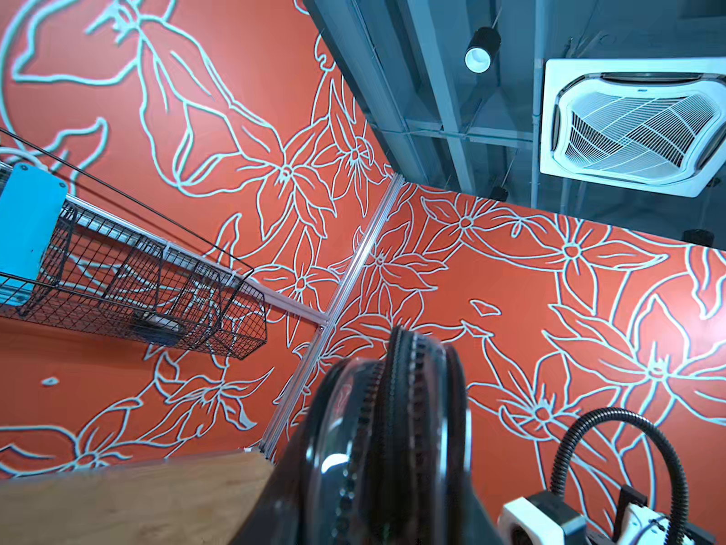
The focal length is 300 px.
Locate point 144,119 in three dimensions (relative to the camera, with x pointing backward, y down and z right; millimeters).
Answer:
(-492, -228, -345)

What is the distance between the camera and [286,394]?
0.992 m

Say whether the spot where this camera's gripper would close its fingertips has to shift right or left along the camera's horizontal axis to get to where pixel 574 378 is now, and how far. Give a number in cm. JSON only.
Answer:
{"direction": "right", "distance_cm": 48.5}

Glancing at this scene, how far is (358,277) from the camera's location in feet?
3.473

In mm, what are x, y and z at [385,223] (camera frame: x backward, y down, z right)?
(-1083, -167, 82)

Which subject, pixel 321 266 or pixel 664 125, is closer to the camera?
pixel 321 266

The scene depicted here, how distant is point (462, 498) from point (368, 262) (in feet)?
3.284

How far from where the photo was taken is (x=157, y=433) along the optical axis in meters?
0.691

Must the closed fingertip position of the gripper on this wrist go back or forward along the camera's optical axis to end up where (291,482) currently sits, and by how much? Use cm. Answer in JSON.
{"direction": "back", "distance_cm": 2.7}

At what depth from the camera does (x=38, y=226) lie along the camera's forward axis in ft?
1.233

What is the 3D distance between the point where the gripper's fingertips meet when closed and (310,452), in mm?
25

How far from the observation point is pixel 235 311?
2.430 ft

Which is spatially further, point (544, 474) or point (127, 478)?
point (544, 474)

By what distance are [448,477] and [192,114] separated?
646 millimetres

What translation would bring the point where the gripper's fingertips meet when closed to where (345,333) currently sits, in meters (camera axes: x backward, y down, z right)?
(-0.910, 0.137, -0.058)

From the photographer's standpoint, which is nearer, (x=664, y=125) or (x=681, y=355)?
(x=681, y=355)

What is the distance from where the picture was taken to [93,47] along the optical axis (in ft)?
1.379

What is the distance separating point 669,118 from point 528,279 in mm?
1528

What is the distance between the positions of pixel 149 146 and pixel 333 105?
437mm

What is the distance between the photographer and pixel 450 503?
0.066 meters

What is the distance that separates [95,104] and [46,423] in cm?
47.9

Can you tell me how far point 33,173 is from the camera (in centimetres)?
38.2

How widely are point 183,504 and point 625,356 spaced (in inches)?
37.59

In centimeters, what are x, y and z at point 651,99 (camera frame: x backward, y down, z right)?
(-144.9, -82.1, 146.2)

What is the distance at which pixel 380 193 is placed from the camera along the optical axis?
1.061 meters

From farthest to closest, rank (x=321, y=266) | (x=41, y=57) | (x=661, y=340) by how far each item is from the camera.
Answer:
(x=321, y=266) > (x=661, y=340) > (x=41, y=57)

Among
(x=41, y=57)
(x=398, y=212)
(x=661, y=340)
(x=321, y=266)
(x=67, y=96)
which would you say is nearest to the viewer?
(x=41, y=57)
